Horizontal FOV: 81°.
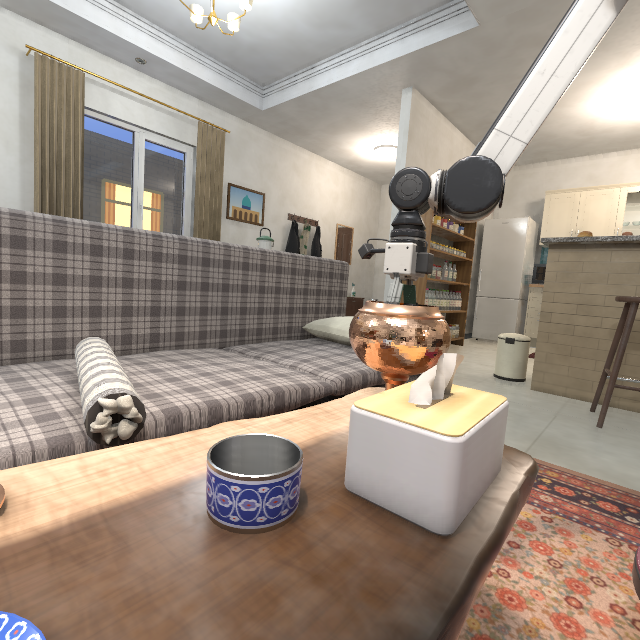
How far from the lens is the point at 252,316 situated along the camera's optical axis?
71.03 inches

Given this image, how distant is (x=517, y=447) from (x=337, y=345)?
95.3 centimetres

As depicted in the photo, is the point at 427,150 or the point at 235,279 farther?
the point at 427,150

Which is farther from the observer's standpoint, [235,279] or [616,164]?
[616,164]

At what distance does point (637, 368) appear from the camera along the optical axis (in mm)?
2418

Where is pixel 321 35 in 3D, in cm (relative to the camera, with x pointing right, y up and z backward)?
(1.4, 272.1, -354.3)

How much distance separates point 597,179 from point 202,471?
21.803 ft

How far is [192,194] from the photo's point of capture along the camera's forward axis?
4.607m

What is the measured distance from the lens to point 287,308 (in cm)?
197.4

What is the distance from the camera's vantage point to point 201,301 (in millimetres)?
1588

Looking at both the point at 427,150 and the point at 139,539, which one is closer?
the point at 139,539

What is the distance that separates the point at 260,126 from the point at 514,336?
4.258m

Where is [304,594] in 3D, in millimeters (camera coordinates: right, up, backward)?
(-12, -221, -299)

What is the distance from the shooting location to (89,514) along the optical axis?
14.82 inches

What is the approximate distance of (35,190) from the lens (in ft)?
10.747

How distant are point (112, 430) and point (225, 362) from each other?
2.284 feet

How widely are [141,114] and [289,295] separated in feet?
11.213

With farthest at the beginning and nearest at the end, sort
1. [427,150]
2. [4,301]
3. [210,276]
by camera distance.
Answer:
[427,150] → [210,276] → [4,301]

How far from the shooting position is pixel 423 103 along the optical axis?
4.051 m

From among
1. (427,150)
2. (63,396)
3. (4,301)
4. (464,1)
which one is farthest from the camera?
(427,150)

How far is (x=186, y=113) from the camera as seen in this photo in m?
4.196

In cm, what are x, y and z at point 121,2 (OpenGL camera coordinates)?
(-176.8, 282.8, -330.0)

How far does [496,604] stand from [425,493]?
0.684 meters
